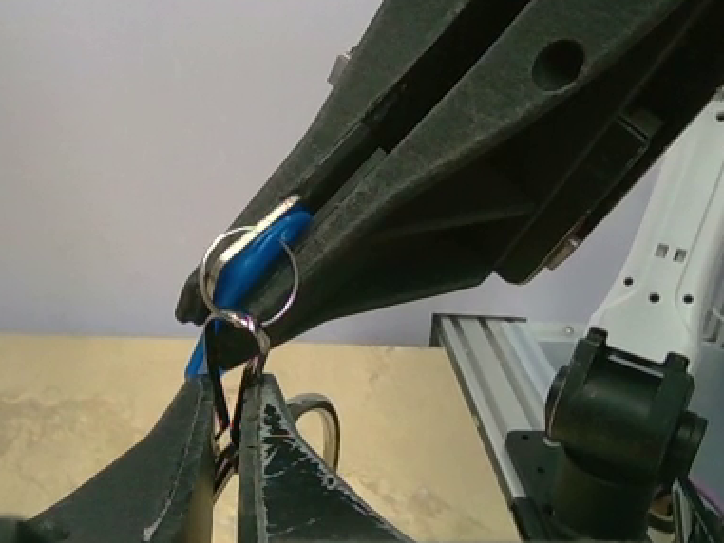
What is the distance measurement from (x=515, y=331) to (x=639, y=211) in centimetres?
17.0

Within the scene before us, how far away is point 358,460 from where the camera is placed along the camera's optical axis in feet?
1.95

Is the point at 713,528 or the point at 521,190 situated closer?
the point at 521,190

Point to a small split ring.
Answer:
[251, 272]

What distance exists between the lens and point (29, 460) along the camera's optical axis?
544 mm

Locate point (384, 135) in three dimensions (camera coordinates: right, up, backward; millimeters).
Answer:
(4, 26, -141)

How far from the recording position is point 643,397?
46.2 cm

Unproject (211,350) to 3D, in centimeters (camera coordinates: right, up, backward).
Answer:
(-2.8, -1.5, -13.5)

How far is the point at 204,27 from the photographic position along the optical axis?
641 mm

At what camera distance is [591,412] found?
0.47 m

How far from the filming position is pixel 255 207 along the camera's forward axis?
5.36 inches

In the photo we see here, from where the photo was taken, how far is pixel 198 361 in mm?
143

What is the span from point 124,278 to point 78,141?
14.6cm

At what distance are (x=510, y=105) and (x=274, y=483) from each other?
8.0 centimetres

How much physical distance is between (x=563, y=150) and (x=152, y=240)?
0.61 metres

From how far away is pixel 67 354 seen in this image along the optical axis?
677 millimetres

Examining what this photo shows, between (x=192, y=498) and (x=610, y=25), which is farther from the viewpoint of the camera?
(x=610, y=25)

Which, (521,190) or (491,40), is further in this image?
(521,190)
